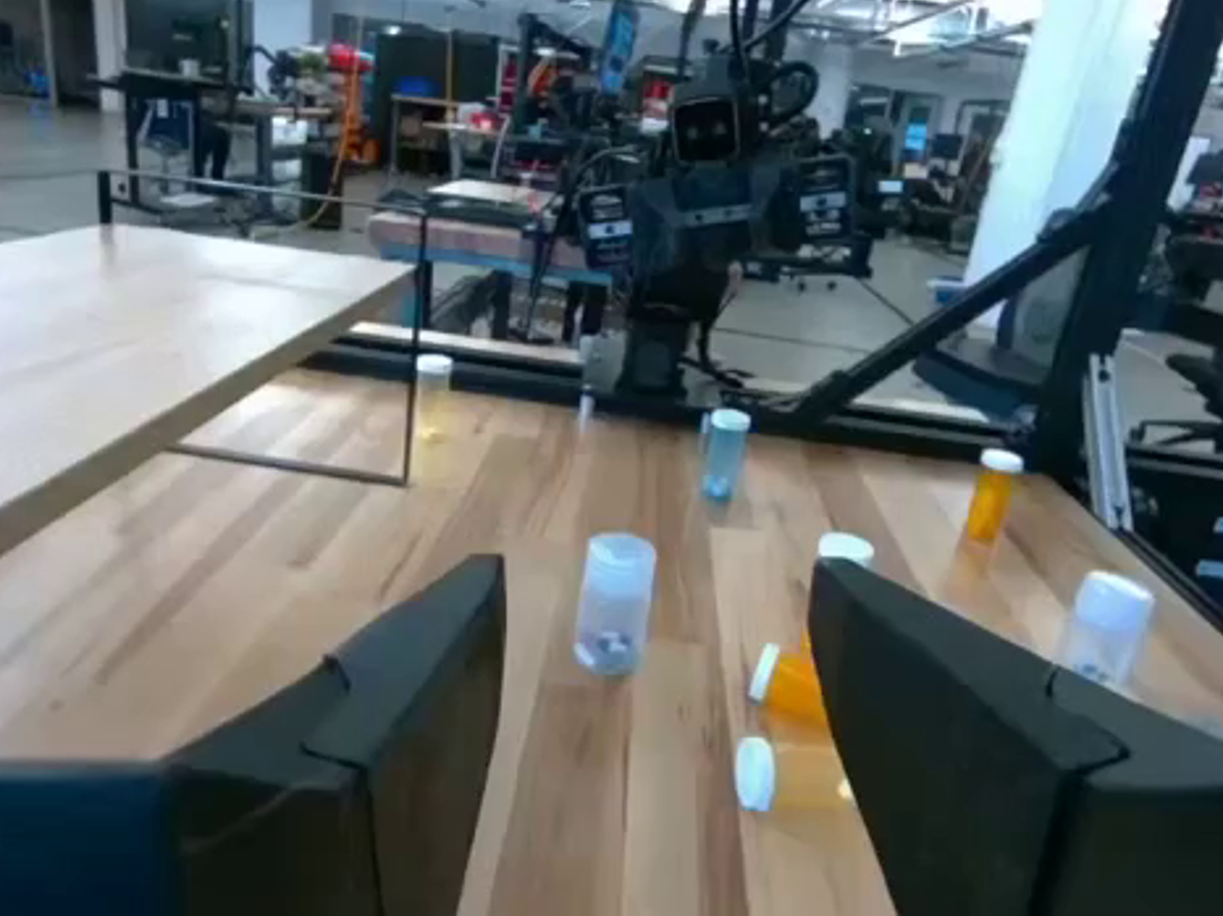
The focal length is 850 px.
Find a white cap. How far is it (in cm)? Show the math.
Position in the image: (757, 757)
Edge pixels: (755, 738), (755, 809)
Span in the image = 809 - 738 = 71 px
Actual span ≈ 2.6 cm
Depth = focal length × actual span / span in the image = 850 × 2.6 / 71 = 31.1 cm
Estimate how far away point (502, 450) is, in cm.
64.7
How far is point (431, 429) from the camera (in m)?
0.667
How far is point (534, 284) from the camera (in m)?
1.791
